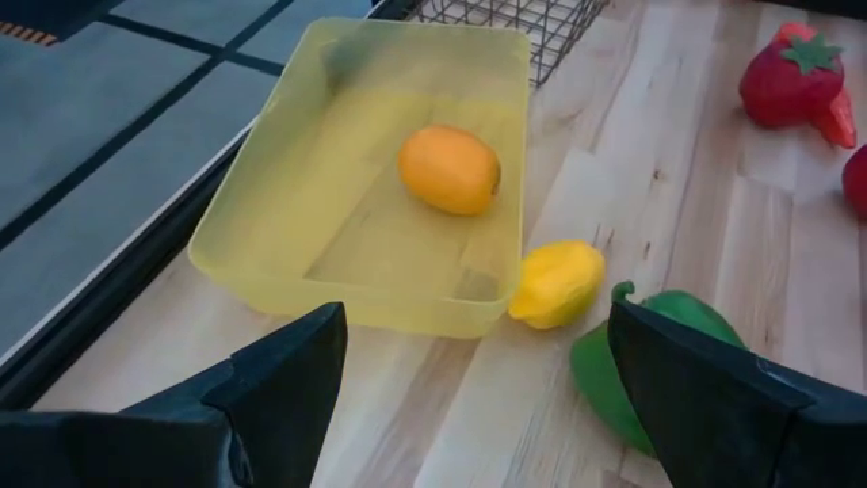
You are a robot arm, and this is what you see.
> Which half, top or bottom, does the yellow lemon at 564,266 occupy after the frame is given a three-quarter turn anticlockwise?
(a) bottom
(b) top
(a) bottom
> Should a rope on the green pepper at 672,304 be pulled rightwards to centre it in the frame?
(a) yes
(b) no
(b) no
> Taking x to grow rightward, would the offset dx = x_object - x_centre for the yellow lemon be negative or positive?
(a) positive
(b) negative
(a) positive
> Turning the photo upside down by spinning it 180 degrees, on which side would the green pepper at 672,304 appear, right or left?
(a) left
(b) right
(a) left
